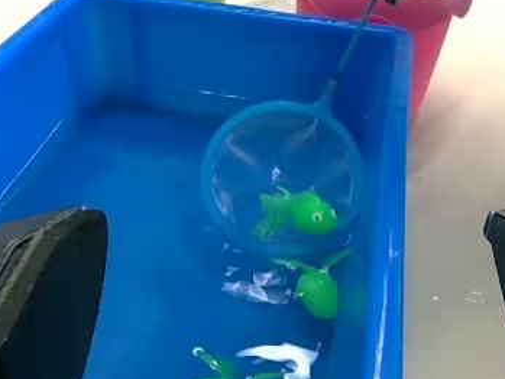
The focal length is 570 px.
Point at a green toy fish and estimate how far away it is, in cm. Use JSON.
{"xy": [304, 210], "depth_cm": 25.5}
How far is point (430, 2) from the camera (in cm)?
29.1
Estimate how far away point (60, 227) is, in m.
0.08
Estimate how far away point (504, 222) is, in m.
0.09
